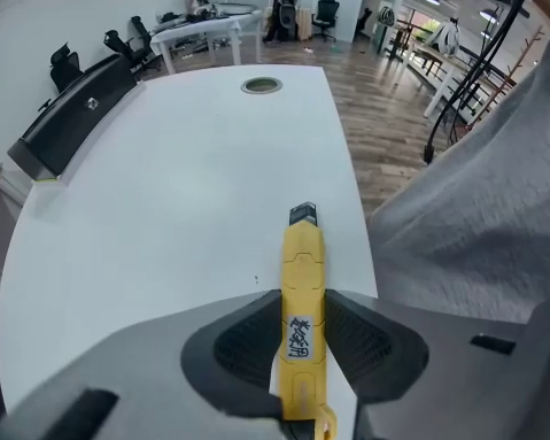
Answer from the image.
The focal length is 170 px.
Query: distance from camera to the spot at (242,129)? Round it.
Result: Around 18 cm.
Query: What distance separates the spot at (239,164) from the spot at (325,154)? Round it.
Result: Around 9 cm.
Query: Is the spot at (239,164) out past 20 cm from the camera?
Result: No.
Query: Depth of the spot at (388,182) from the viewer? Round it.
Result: Around 104 cm.
